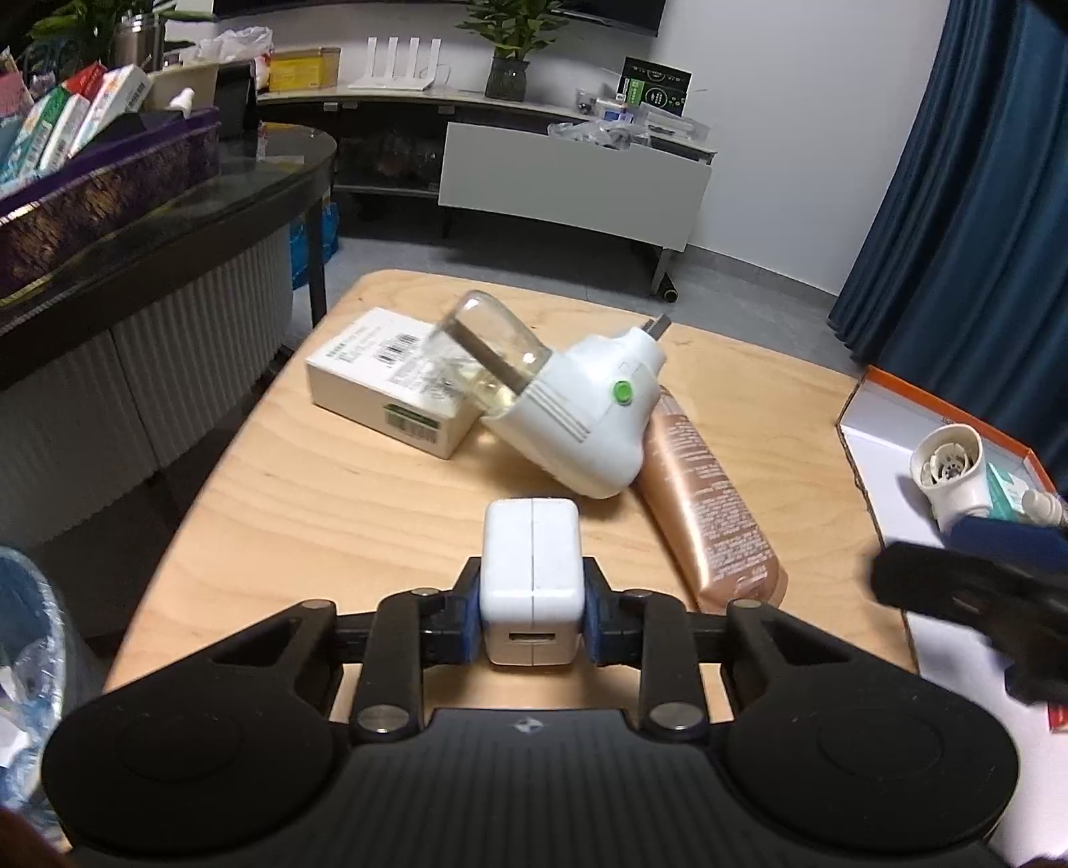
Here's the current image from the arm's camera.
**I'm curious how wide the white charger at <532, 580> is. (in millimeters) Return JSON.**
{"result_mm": 26}

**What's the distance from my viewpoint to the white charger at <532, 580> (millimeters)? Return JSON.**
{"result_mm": 123}

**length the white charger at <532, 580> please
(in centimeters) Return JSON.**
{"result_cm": 4.9}

